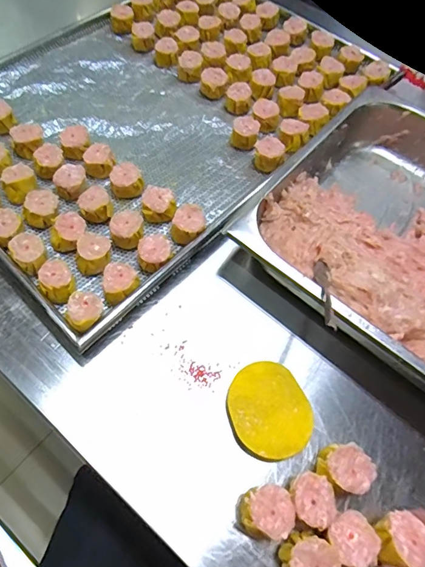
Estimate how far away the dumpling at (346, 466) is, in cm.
36.6
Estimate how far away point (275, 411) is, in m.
0.391
